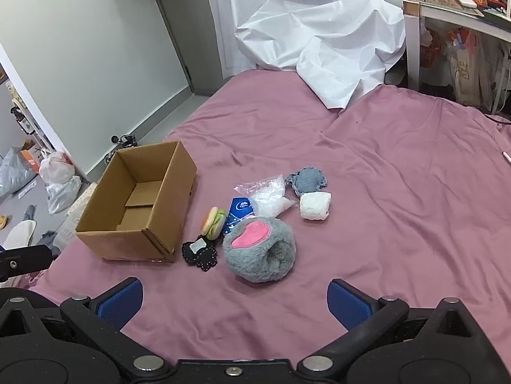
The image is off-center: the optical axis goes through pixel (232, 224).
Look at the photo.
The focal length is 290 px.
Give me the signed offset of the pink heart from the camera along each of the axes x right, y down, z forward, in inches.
1.1, 1.0, 14.1
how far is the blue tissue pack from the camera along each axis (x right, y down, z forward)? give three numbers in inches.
0.5, -0.1, 17.7
